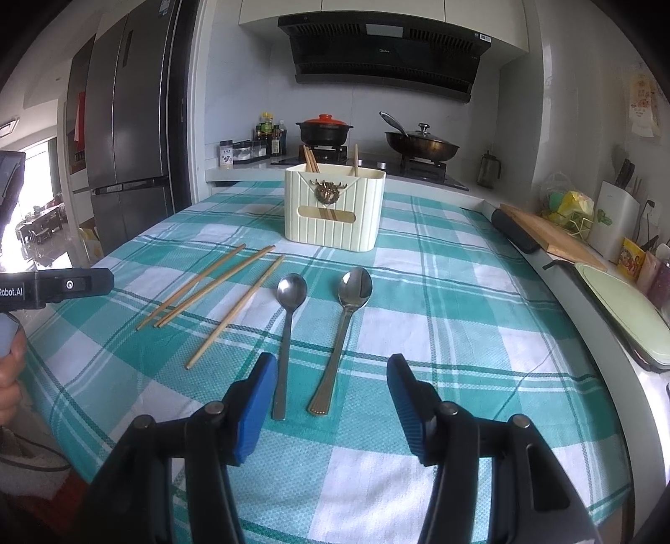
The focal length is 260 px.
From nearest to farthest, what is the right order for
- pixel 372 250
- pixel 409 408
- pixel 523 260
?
pixel 409 408 → pixel 372 250 → pixel 523 260

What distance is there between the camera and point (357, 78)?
93.5 centimetres

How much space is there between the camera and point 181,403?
0.569ft

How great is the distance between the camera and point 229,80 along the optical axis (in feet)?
2.520

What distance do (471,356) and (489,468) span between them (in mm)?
126

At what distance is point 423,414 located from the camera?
0.067 metres

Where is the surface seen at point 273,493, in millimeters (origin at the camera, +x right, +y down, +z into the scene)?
(-38, 133, 126)

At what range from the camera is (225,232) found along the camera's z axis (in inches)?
18.12

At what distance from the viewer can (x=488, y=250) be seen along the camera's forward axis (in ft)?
1.575

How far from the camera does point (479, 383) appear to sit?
0.689ft

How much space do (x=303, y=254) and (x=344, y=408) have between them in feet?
0.876

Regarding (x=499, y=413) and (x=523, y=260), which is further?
(x=523, y=260)

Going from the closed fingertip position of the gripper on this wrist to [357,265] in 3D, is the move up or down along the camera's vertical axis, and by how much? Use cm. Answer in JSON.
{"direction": "up", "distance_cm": 7.2}

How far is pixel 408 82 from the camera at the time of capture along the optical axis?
894 millimetres

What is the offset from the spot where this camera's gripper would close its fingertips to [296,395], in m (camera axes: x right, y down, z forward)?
(-0.029, 0.051, 0.069)

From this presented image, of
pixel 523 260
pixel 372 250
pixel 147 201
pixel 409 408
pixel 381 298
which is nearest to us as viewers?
pixel 409 408

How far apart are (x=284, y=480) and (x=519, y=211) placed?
79.7 centimetres

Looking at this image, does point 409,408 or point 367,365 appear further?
point 367,365

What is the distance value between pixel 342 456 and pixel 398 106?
1423 mm

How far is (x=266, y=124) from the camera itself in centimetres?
108.9

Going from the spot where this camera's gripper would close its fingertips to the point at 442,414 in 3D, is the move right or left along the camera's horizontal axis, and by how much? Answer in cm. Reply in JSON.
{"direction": "right", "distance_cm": 3.3}

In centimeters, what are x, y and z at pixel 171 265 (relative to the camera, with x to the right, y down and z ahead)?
(-25.6, -3.9, 35.8)

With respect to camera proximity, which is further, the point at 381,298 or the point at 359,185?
the point at 359,185

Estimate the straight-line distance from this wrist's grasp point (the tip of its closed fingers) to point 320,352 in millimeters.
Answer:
113

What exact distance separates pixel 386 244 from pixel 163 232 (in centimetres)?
46.7

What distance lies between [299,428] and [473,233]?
596mm

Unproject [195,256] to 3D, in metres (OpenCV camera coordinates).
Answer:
(-0.226, -0.055, 0.385)
